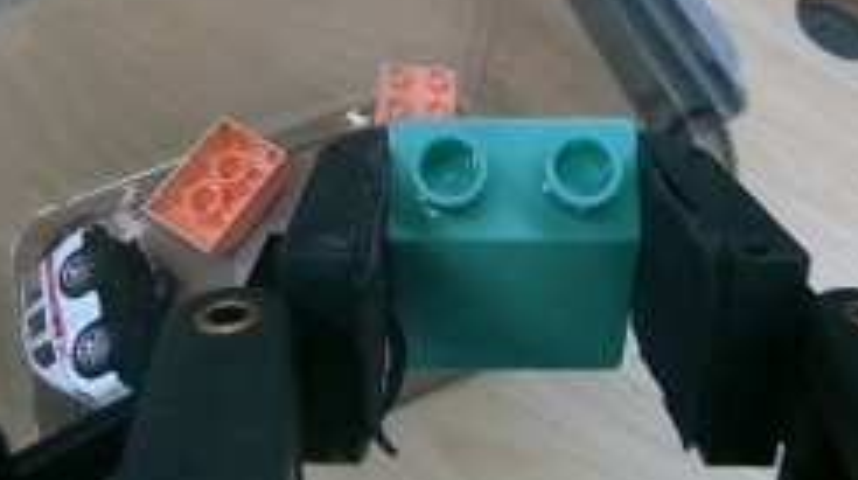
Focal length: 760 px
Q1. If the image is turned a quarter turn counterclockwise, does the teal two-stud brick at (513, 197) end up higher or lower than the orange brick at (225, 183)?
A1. higher

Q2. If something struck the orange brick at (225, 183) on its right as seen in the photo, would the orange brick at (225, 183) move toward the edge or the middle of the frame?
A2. the edge

